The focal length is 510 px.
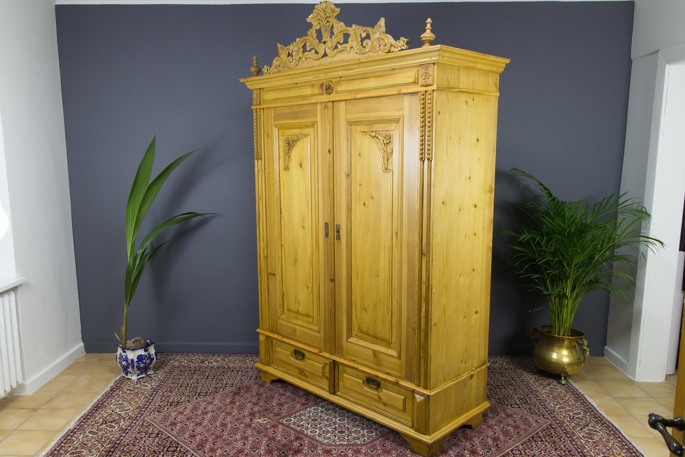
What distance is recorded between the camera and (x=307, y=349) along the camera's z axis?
3.03 m

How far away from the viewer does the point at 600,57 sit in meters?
3.45

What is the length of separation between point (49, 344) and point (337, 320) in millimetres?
2070

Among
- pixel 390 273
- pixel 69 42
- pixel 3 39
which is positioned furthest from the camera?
pixel 69 42

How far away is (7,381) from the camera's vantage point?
3031 millimetres

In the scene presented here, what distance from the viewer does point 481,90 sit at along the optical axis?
248cm

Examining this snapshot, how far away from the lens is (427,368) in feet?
8.13

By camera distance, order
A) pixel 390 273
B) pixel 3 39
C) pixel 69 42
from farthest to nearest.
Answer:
1. pixel 69 42
2. pixel 3 39
3. pixel 390 273

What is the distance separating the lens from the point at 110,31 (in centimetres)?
361

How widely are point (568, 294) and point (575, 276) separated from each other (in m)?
0.12

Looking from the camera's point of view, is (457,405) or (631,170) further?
(631,170)

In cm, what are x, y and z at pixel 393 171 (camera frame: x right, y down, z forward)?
(25, -27, 249)

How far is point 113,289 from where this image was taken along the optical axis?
385 centimetres

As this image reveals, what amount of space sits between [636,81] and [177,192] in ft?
10.6

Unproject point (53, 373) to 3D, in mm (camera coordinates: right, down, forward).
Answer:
(-1950, 976, 3477)

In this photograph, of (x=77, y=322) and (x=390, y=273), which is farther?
(x=77, y=322)

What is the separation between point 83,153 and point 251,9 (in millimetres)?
1590

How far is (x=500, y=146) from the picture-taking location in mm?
3572

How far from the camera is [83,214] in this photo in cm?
378

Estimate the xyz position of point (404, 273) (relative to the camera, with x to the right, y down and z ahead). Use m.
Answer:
(0.30, 0.22, 2.52)

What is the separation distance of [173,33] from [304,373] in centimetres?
249

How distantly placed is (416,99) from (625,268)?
2.11 meters

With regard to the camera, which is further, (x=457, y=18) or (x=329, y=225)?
(x=457, y=18)
